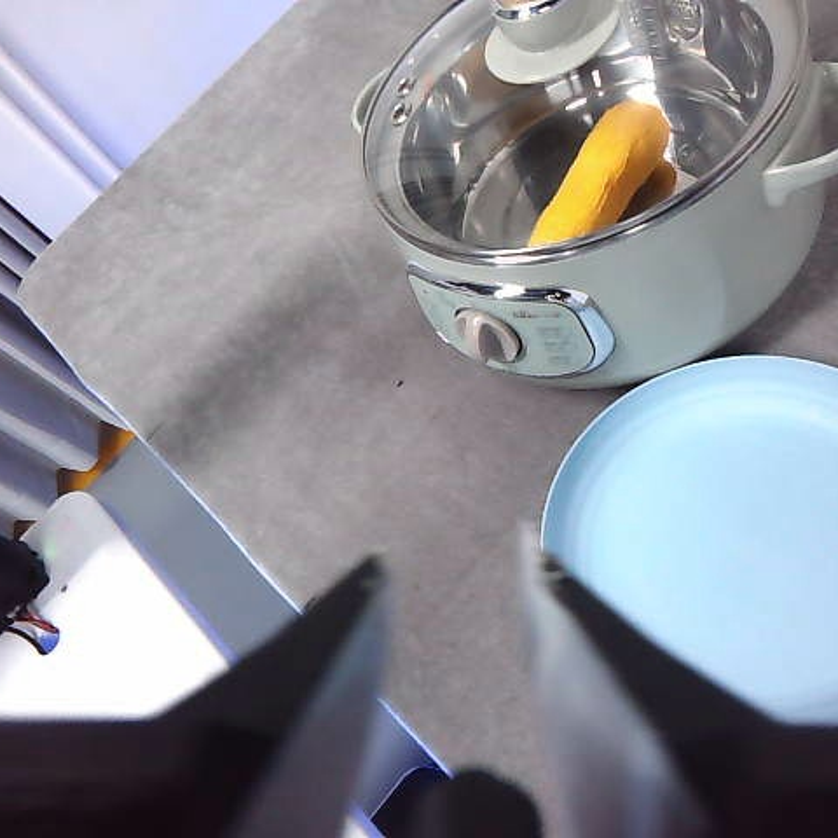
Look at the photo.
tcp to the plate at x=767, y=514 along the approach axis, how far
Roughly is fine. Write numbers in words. twenty-four centimetres
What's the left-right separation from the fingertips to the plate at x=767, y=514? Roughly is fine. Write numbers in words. sixteen centimetres to the right
